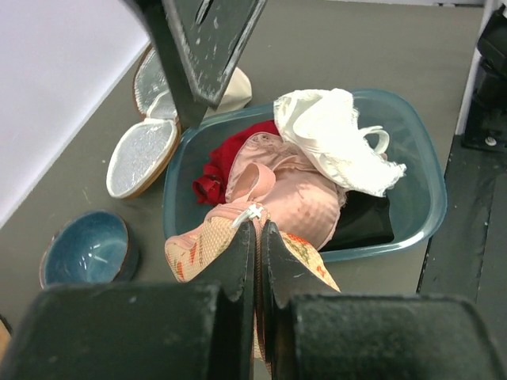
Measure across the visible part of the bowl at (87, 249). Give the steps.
Physical size ~ 14.0 cm
Edges: (46, 251), (137, 244)
Size in pixels = sqrt((137 - 46)**2 + (251 - 244)**2) = 91 px
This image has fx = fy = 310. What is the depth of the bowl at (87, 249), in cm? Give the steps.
Depth = focal length * physical size / size in pixels = 310 * 14.0 / 91 = 47.7 cm
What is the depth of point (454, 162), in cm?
45.2
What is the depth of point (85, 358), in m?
0.03
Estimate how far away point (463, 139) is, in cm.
46.3
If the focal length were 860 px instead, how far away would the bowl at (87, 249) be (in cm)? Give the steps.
Depth = focal length * physical size / size in pixels = 860 * 14.0 / 91 = 132.3 cm
